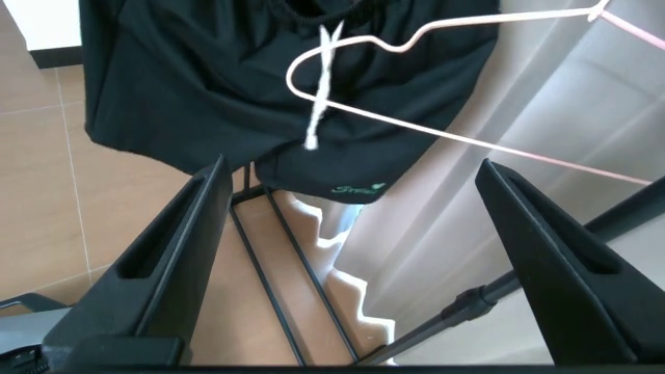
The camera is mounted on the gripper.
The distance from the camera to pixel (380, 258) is 41.9 inches.
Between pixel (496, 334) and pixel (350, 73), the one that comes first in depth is pixel (350, 73).
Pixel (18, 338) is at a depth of 29.0 inches.
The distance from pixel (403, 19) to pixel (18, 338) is 39.8 inches.
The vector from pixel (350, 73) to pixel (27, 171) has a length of 55.2 inches.
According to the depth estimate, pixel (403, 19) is 15.6 inches from the camera.
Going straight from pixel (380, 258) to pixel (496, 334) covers 17.3 inches.
